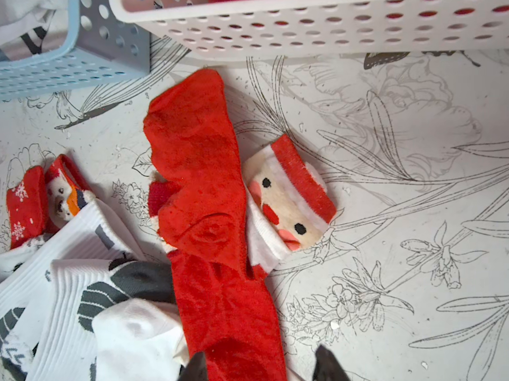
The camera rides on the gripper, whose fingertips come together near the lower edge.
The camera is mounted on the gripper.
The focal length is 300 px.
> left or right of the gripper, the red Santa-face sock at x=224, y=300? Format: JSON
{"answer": "left"}
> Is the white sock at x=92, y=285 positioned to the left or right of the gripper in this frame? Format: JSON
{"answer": "left"}
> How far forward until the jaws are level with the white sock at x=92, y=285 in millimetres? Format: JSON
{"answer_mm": 145}
